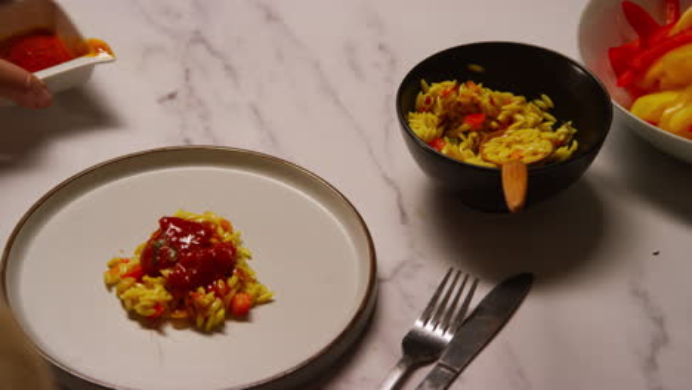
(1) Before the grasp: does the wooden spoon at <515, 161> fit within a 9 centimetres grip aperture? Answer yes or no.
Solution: Yes.
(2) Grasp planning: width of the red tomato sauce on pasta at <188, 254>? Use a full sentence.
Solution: The span of the red tomato sauce on pasta at <188, 254> from edge to edge is 6.5 centimetres.
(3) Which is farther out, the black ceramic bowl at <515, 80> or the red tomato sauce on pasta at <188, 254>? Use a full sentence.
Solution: Measured from the camera, the farther of the black ceramic bowl at <515, 80> and the red tomato sauce on pasta at <188, 254> is the black ceramic bowl.
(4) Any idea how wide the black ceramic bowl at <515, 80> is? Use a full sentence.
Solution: For the black ceramic bowl at <515, 80>, the width is 16.8 centimetres.
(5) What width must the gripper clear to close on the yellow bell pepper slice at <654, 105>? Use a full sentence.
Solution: The yellow bell pepper slice at <654, 105> is approximately 2.2 centimetres in width.
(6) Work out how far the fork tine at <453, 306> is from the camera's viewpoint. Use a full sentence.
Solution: Looking through the camera, the fork tine at <453, 306> is about 79.7 centimetres away.
